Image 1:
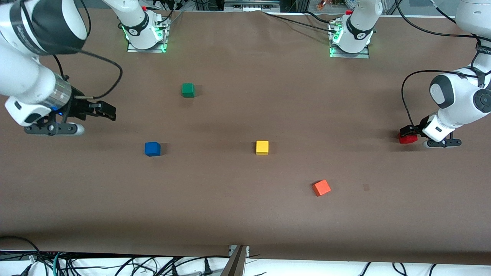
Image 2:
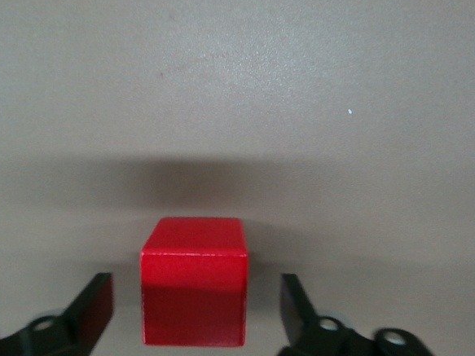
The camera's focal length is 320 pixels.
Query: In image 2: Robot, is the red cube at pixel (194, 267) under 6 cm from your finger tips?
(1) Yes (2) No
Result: 1
